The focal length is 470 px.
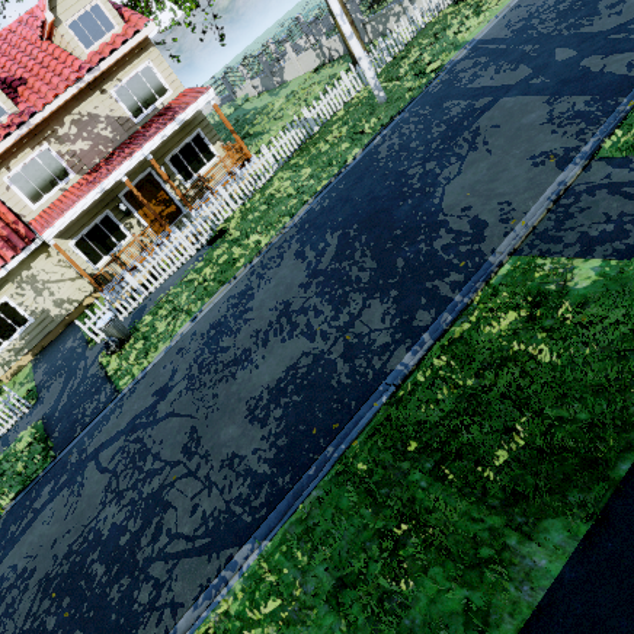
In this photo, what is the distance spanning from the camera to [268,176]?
1696 centimetres

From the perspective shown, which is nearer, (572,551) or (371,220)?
(572,551)

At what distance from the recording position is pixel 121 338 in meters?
13.1

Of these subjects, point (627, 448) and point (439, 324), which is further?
point (439, 324)

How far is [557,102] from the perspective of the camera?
1002cm

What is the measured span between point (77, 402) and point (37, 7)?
1627cm

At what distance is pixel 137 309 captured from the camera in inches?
590

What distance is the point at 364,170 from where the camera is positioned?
1303 centimetres

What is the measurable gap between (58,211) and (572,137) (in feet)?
48.0

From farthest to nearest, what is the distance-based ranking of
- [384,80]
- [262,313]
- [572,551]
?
[384,80]
[262,313]
[572,551]

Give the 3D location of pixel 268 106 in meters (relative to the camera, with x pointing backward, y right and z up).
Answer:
(-27.39, -3.02, 12.43)

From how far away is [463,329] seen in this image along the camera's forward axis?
6896mm

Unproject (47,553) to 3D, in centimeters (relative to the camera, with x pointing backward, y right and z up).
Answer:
(-821, -510, -446)

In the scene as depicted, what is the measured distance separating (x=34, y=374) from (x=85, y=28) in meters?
12.5

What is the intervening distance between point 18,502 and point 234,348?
6.49 metres

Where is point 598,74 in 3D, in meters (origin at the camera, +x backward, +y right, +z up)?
(-9.94, 5.46, 4.78)

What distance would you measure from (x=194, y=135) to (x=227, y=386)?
13.3m

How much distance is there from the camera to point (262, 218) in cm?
1429

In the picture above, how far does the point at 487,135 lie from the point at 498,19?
818 cm

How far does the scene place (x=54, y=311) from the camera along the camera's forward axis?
57.3 feet

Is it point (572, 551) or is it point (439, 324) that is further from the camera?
point (439, 324)

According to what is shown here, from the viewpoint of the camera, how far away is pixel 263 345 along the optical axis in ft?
30.7

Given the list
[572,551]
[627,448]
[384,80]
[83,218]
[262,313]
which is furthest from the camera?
[384,80]
